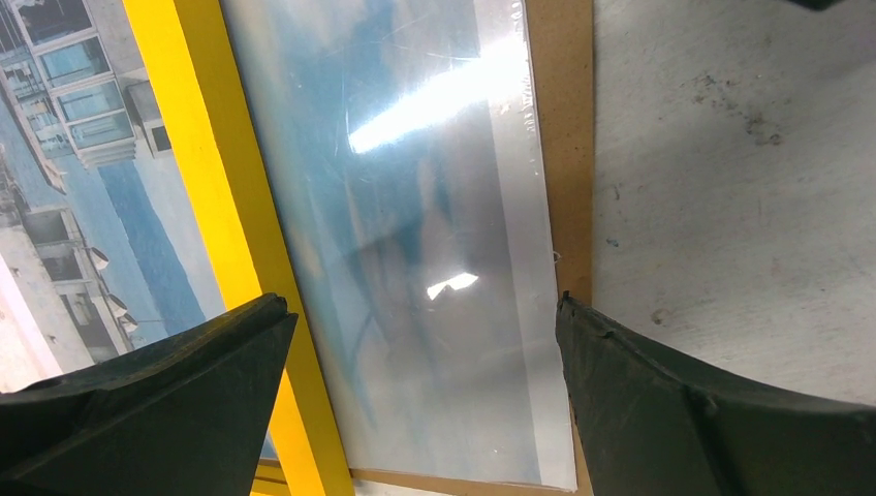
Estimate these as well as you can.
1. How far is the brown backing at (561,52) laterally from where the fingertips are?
4.1 cm right
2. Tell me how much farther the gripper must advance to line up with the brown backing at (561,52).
4.5 cm
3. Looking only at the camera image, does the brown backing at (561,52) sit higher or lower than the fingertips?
higher
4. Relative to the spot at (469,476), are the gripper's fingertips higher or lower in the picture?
higher
